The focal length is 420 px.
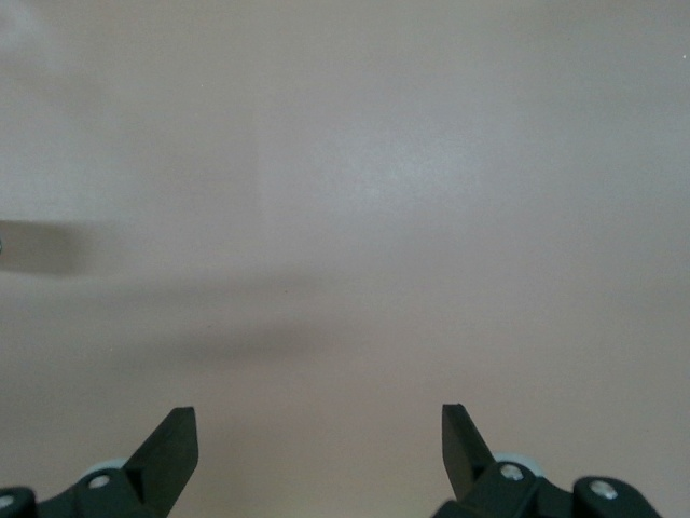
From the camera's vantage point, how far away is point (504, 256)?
64.2 cm

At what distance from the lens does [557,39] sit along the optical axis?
60.8 cm

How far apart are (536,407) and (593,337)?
0.145 meters

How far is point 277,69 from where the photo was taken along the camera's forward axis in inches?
23.66

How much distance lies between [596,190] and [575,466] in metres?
0.453

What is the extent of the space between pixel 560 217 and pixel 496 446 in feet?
1.251

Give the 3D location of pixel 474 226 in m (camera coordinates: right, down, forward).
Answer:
(0.194, -0.053, 0.636)

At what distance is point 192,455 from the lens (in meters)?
0.149

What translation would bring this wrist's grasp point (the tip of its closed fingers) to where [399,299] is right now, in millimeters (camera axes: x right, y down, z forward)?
(90, 0, 481)

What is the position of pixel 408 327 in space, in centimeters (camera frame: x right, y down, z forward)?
(9.4, 10.4, 65.1)

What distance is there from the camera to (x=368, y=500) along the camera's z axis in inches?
26.91

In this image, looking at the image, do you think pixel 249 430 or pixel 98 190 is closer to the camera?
pixel 98 190

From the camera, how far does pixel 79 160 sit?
0.606 m

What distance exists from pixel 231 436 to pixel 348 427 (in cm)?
18.8

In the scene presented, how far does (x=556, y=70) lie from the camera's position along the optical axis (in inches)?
24.11

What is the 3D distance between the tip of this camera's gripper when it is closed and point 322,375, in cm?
50.8

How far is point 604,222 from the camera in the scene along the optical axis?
2.102 ft

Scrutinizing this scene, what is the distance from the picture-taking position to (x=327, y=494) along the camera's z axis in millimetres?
681

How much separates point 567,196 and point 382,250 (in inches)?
11.64

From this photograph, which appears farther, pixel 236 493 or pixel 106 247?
pixel 236 493

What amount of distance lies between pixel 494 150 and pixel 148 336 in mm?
598

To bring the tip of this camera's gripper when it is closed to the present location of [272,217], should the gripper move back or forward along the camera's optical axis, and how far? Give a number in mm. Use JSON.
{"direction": "forward", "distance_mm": 462}

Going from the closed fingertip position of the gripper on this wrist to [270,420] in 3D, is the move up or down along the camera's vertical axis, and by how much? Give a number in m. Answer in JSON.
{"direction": "down", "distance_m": 0.194}

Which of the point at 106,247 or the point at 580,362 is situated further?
the point at 580,362

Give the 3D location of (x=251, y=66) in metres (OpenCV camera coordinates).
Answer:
(-0.139, -0.281, 0.599)
